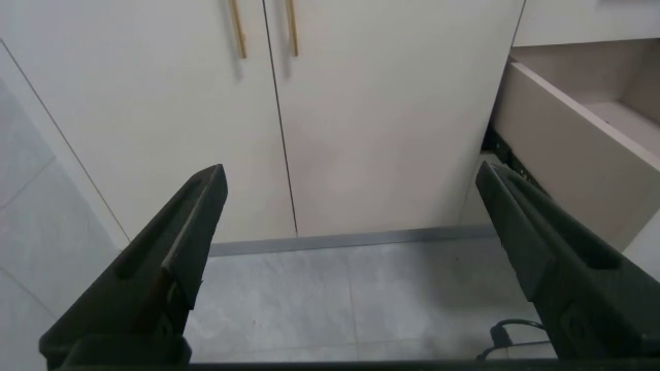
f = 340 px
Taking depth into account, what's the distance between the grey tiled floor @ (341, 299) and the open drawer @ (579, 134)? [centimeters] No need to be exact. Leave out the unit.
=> 61
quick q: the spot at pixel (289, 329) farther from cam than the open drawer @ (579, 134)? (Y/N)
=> Y
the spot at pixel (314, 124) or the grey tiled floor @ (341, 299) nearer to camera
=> spot at pixel (314, 124)
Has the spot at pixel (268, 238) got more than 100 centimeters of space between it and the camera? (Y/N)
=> N
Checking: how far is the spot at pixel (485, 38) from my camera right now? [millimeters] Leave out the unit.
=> 561
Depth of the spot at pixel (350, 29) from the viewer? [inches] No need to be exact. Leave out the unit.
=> 21
